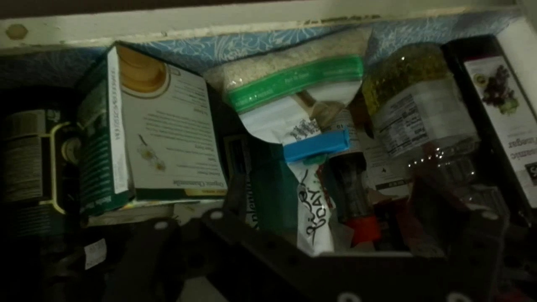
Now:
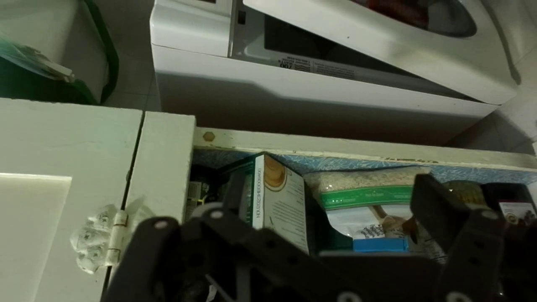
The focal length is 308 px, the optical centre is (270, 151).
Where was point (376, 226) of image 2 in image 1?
[307, 122]
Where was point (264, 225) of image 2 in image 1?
[128, 149]
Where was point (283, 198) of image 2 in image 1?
[165, 107]
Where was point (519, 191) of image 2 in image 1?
[487, 44]
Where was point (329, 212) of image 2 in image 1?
[243, 116]
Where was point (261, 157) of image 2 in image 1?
[114, 50]
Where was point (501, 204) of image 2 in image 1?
[466, 64]
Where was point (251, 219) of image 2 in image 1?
[109, 144]
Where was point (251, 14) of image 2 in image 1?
out of view
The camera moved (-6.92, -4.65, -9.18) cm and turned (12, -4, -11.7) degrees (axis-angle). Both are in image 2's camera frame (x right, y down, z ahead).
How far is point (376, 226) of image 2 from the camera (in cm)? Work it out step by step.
Match in image 1: (307, 122)
Lens distortion: small
With the camera's turn undone = (307, 122) rotated by (-12, 4, 11.7) degrees = (328, 197)
Parallax in x = 328 - 376 = -48 px
Pixels from centre = 328 - 270 = 58 px
Depth = (focal length · move right - pixels from centre · move ahead) / parallax = (308 · (-6.92) - 58 · (-9.18)) / (-48) = (-2131.36 - (-532.44)) / (-48) = -1598.92 / (-48) = 33.3 cm
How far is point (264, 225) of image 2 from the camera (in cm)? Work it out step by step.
Match in image 1: (128, 149)
Lens distortion: small
With the camera's turn undone = (128, 149) rotated by (-12, 4, 11.7) degrees = (149, 187)
Parallax in x = 149 - 264 = -115 px
Pixels from centre = 149 - 270 = -121 px
Depth = (focal length · move right - pixels from centre · move ahead) / parallax = (308 · (-6.92) - (-121) · (-9.18)) / (-115) = (-2131.36 - 1110.78) / (-115) = -3242.14 / (-115) = 28.2 cm
